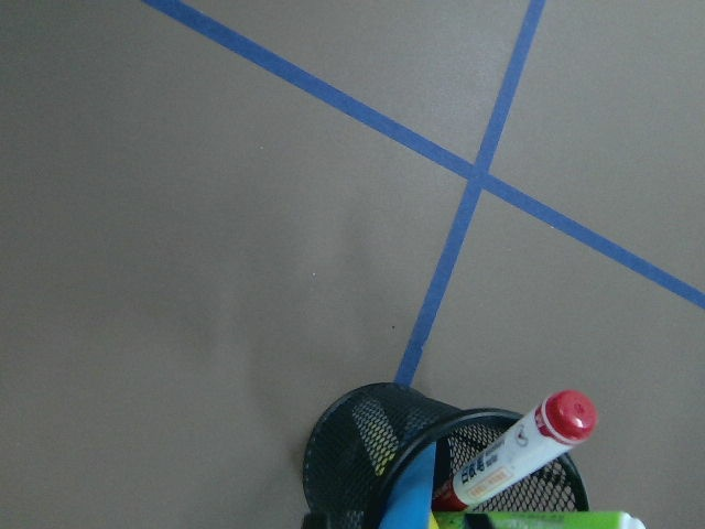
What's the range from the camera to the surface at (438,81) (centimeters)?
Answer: 29.1 centimeters.
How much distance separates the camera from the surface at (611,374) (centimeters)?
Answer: 31.4 centimeters.
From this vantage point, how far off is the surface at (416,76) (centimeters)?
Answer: 28.7 centimeters.
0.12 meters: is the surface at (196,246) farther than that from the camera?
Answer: Yes.
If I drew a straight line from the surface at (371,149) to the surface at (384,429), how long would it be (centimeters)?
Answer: 14.5 centimeters.
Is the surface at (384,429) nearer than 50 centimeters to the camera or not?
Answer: Yes.
